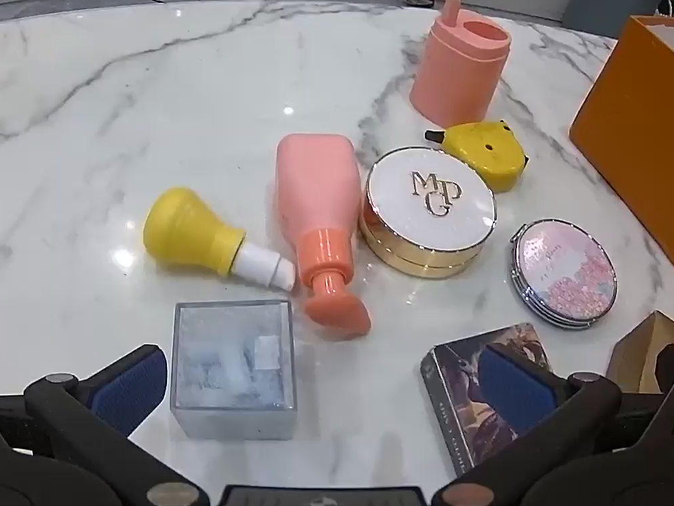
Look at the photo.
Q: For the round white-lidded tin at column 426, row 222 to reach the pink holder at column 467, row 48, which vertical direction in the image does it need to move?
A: up
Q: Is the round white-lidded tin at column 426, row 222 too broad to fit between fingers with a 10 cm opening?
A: Nope.
